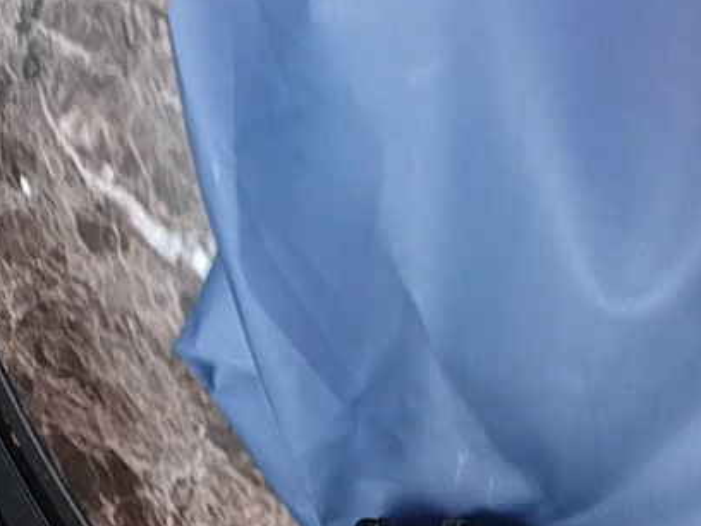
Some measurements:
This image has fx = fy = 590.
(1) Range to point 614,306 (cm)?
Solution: About 8.6 cm from the camera.
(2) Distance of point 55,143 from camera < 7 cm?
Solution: no
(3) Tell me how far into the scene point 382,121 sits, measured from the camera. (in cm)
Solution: Approximately 10.0 cm.
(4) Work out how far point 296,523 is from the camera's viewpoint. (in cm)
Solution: I'd estimate 11.3 cm.
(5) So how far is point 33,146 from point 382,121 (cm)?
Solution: Around 9.9 cm, point to point.
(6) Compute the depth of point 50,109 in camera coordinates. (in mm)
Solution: 138 mm or so.
